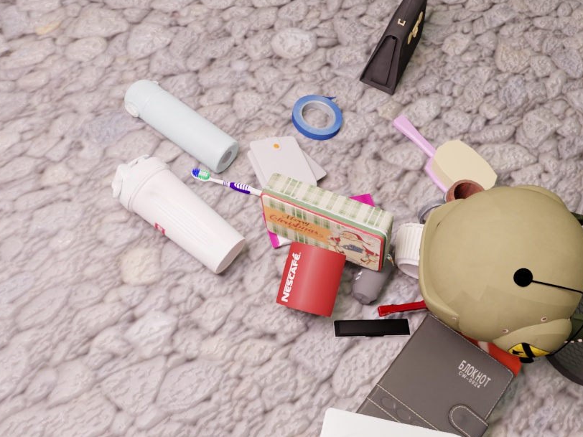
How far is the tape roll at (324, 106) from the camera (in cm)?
121.4
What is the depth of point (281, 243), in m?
1.105
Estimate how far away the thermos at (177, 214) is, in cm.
102.6
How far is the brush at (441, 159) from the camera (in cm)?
121.0
